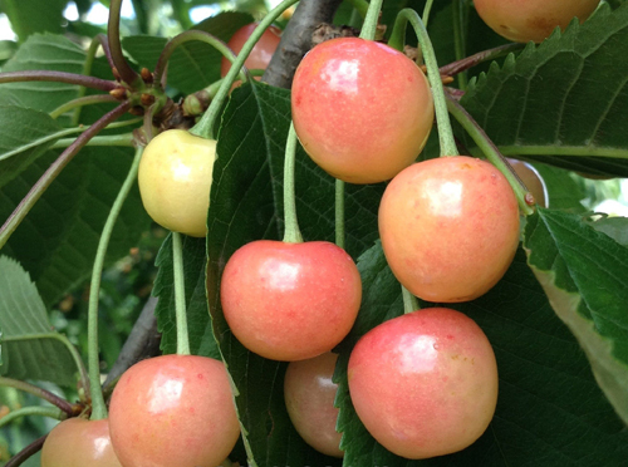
- From the camera, how far is the long green stem at 96,291?
a. 7.5 inches
b. 3.5 inches
c. 1.6 inches
d. 0.7 inches
- a
- Depth estimate for pixel 238,369, please.
a. 6.1 inches
b. 1.7 inches
c. 3.3 inches
d. 11.5 inches
- a
- Using depth, how far is pixel 585,393 from the cherry at 425,383?
a. 0.4 inches
b. 1.2 inches
c. 0.2 inches
d. 0.7 inches
- b
- Find the distance between the cherry at 425,383 and the camera.
a. 3.8 inches
b. 5.5 inches
- b
- If you stretched a string from pixel 333,281 straight to the long green stem at 96,291, how long would it be?
a. 4.4 inches
b. 2.4 inches
- b
